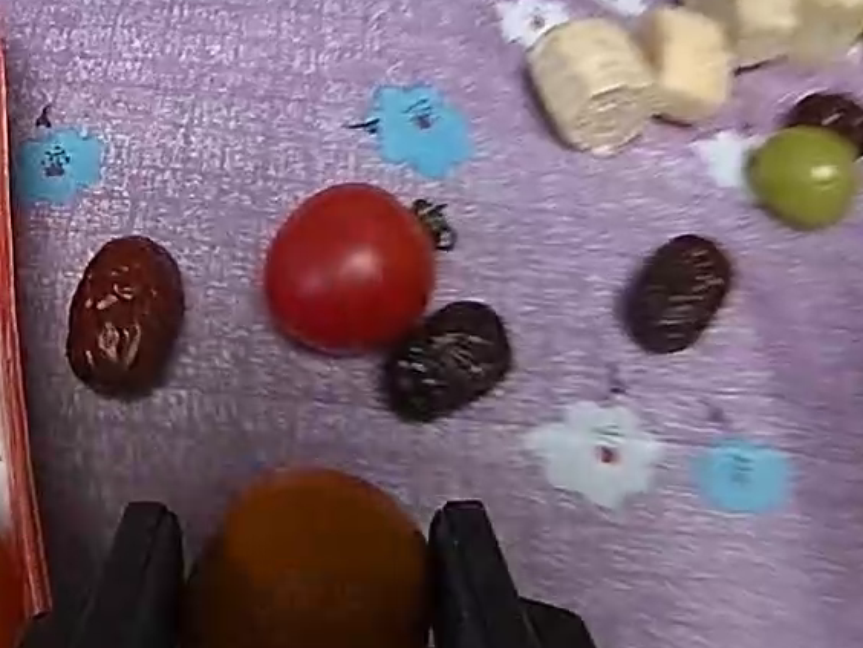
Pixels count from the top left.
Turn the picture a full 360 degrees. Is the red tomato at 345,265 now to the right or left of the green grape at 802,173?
Left
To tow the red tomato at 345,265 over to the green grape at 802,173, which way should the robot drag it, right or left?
Right
